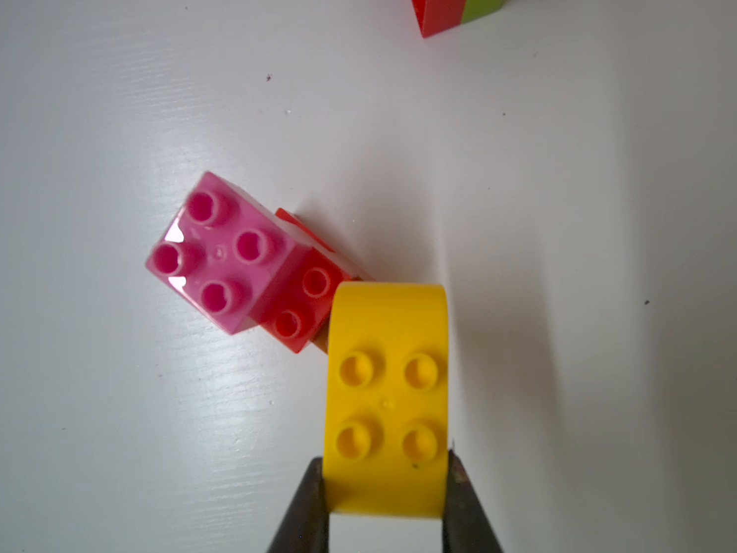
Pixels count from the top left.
Prompt: If the arm swaps the places of the pink square brick @ <223, 256> and the yellow brick @ <388, 386>, which way does the pink square brick @ <223, 256> travel in the image, left or right?
Response: Right

Prompt: If a tracker's offset is estimated x minus true x (rightward positive), and it put the estimate on the yellow brick @ <388, 386> when the truth was the pink square brick @ <223, 256>, is the offset positive or negative?
Response: Positive

